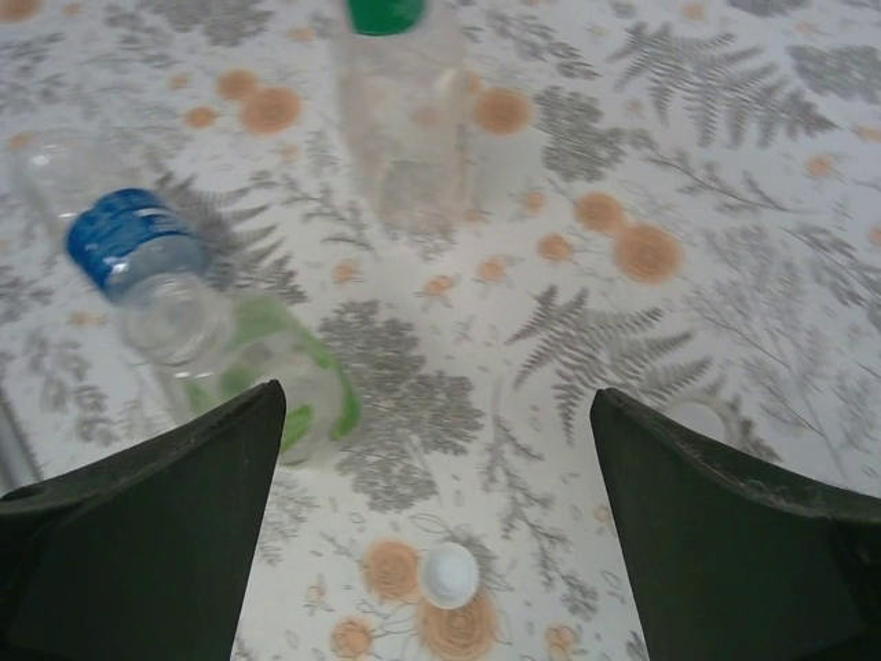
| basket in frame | No |
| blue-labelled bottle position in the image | x=136, y=248 |
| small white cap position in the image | x=449, y=574 |
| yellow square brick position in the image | No yellow square brick in this image |
